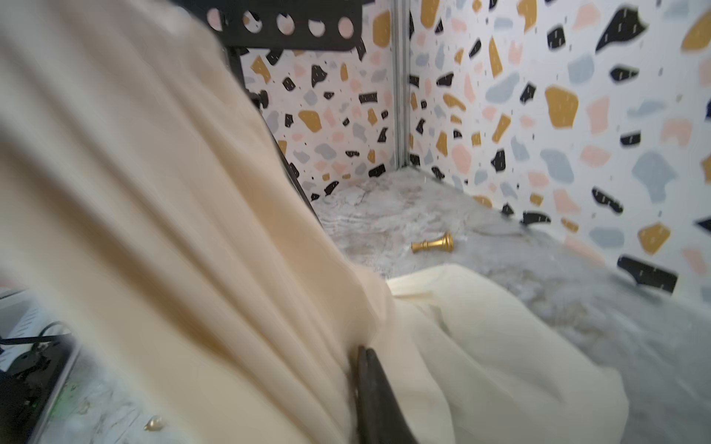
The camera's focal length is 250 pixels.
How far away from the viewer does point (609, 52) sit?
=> 302 mm
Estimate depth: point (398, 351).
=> 125 mm
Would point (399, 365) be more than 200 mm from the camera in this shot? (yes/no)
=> no
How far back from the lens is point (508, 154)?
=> 455 mm
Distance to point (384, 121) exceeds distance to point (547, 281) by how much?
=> 333 mm
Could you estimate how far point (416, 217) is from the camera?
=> 502 mm
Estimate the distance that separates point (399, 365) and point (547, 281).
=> 337 mm
